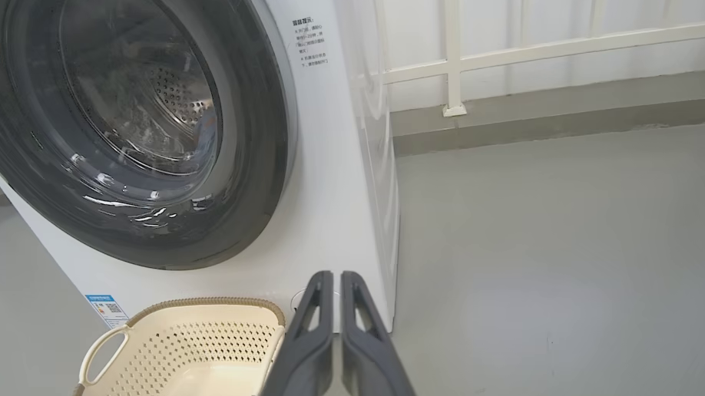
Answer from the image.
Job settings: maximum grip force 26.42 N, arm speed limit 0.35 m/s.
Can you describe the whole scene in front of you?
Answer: A white front-loading washing machine with a dark round door stands on a plain grey floor, with a cream perforated basket in front of it. A white railing runs along the far side above a low grey ledge. My two dark gripper fingers are visible at the bottom of the view.
The white railing at (x=564, y=48) closer than the spot at pixel (x=620, y=338)?
Answer: no
How far is the spot at pixel (x=663, y=348) from where the picture was taken? In millimeters, please.
Answer: 519
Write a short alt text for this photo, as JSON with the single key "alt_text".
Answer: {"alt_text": "A robot gripper near a cream basket in front of a white front-loading washing machine"}
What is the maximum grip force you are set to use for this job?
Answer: The maximum grip force is set to 26.42 N.
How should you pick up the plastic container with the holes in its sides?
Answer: Grip it by its rim or side handle and lift it gently, keeping it level.
I need to know which is nearer the camera, the spot at pixel (x=182, y=265) or the spot at pixel (x=253, y=32).
Answer: spot at pixel (x=253, y=32)
dist the spot at pixel (x=481, y=40) to the white railing at (x=564, y=48)? In millimeters, please.
Answer: 235
